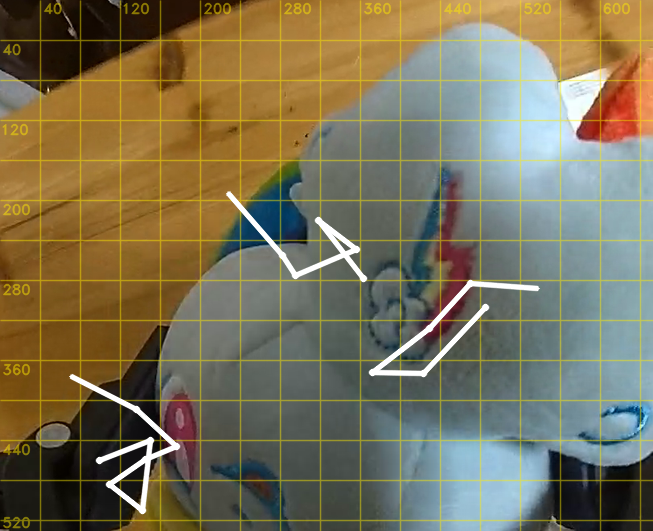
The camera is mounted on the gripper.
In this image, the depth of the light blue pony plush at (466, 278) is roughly 5.9 cm.
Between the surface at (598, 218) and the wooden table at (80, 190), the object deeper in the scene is the wooden table at (80, 190).
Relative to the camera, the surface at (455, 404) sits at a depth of 6.3 cm.
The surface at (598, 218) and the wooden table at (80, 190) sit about 30.2 cm from each other.
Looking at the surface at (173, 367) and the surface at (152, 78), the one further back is the surface at (152, 78).
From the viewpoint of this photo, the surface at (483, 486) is 6.9 cm away.
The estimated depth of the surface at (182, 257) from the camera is 27.0 cm.
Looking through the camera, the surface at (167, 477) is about 9.3 cm away.
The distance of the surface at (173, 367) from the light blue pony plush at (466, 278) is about 5.7 cm.
